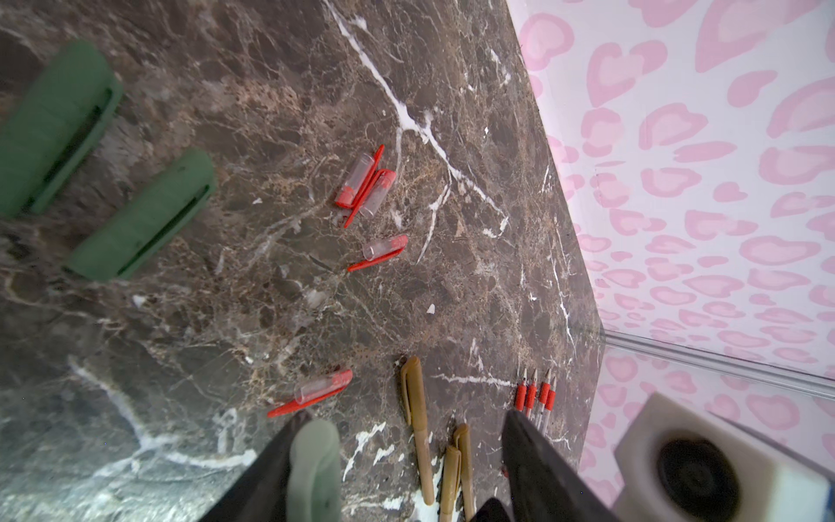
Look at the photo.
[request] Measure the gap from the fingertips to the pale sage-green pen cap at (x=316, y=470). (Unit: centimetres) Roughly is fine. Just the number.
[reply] 3
